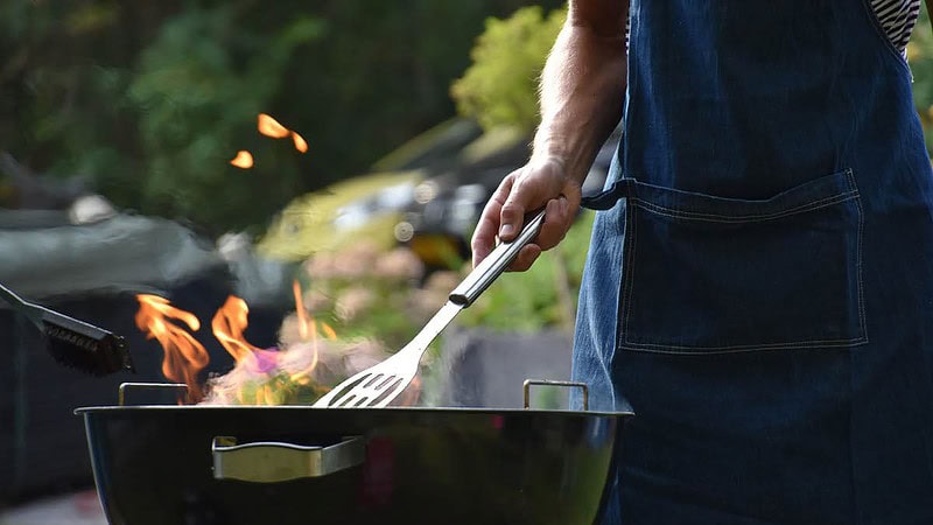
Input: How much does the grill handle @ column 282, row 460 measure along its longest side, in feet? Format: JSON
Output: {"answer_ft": 0.4}
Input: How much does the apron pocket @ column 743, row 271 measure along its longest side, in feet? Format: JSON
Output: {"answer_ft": 0.8}
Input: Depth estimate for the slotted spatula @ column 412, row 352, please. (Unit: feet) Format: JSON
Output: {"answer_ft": 5.8}
